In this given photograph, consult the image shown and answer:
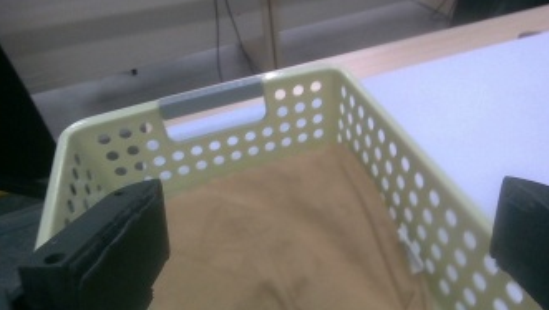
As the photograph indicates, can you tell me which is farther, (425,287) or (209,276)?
(209,276)

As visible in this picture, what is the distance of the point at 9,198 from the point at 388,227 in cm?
143.6

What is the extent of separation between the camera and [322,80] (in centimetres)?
29.0

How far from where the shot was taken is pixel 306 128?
313 mm

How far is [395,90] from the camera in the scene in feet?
1.311

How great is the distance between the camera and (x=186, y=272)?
0.229 meters

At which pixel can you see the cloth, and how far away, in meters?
(291,254), 0.226 meters

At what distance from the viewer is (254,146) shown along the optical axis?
1.011 ft

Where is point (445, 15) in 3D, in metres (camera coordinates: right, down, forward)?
(0.914, -0.744, 1.900)

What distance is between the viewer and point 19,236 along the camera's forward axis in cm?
114.7

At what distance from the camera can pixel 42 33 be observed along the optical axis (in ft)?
3.994

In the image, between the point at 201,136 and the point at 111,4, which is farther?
the point at 111,4

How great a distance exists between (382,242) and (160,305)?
140mm

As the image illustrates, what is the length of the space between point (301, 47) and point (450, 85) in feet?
4.583

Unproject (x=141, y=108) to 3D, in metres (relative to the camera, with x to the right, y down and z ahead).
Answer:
(-0.096, -0.033, 0.268)

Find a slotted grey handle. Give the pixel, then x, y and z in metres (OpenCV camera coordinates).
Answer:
[211, 103], at (-0.047, -0.038, 0.276)

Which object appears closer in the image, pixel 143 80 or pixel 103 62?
pixel 103 62

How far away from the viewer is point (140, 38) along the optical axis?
1330 millimetres

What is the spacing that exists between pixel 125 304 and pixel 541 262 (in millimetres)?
89
